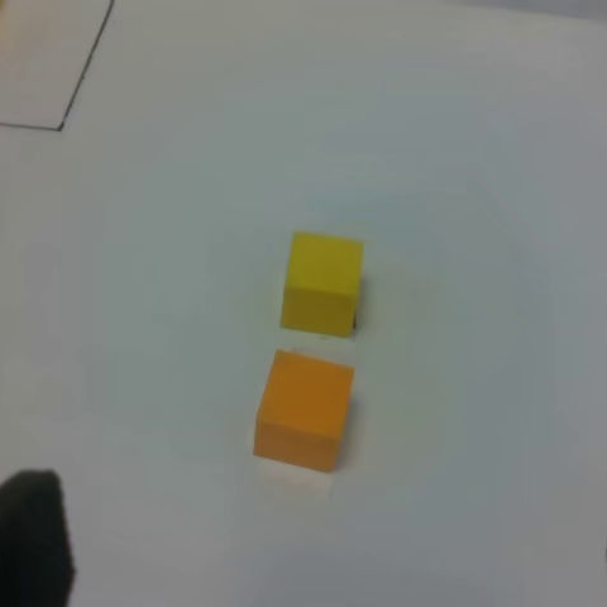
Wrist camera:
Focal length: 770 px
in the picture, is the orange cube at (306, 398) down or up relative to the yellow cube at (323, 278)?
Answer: down
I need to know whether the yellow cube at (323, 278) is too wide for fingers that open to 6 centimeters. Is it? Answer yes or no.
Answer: no
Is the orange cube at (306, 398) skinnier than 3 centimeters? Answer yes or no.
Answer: no
